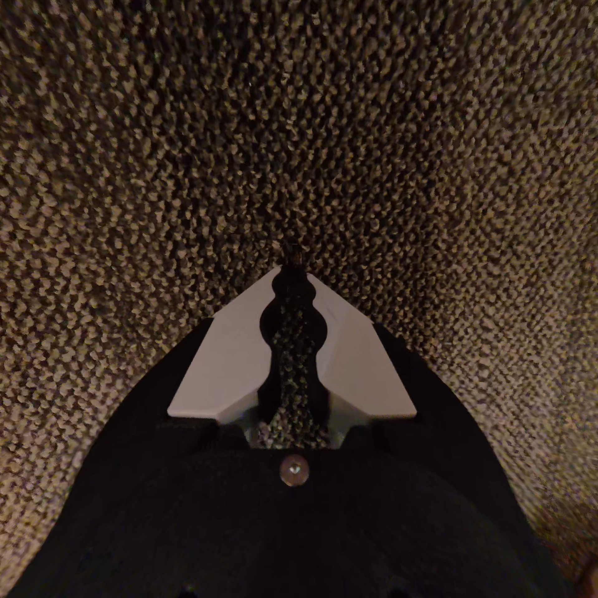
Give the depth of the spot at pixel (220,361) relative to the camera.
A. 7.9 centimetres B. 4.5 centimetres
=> A
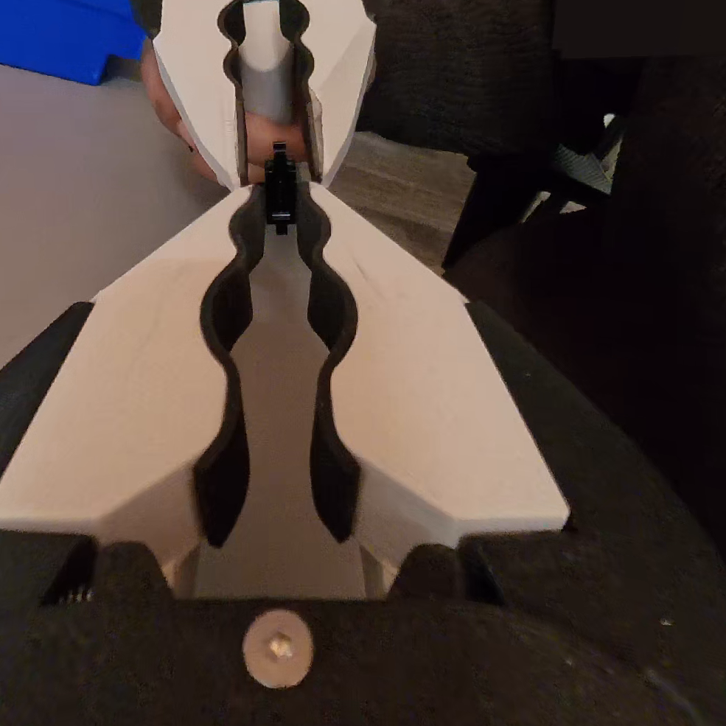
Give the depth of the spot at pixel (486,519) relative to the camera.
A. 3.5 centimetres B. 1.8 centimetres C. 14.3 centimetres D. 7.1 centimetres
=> D
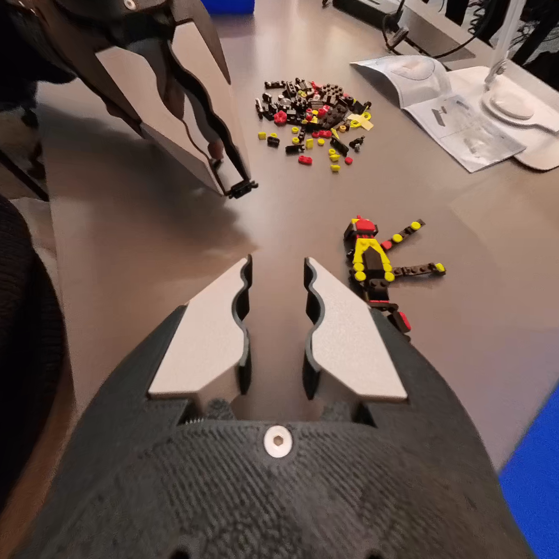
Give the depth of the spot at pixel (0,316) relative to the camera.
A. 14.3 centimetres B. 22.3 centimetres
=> A
